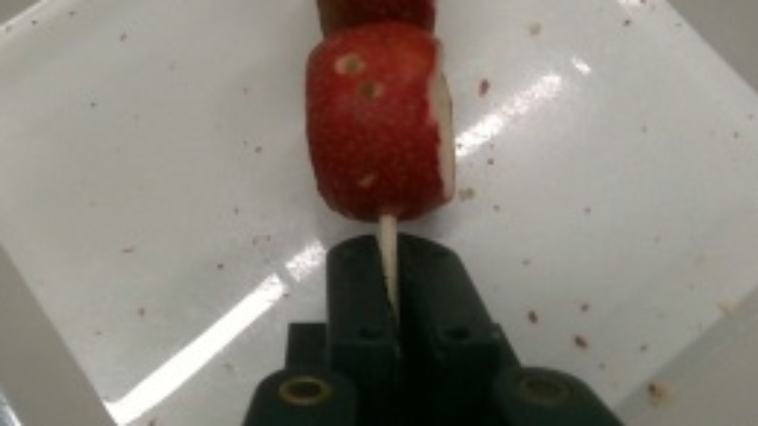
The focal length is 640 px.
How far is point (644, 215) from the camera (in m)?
0.118
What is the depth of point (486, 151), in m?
0.121
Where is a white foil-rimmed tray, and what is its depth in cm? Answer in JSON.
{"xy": [688, 224], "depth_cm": 11.8}
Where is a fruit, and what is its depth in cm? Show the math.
Location: (377, 98)
Endpoints: (380, 24), (380, 215)
Size in pixels = 215 - 24 = 191 px
Actual size: about 2.6 cm
Distance from the camera = focal length * actual size / size in pixels = 640 * 2.6 / 191 = 8.7 cm
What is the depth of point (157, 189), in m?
0.120
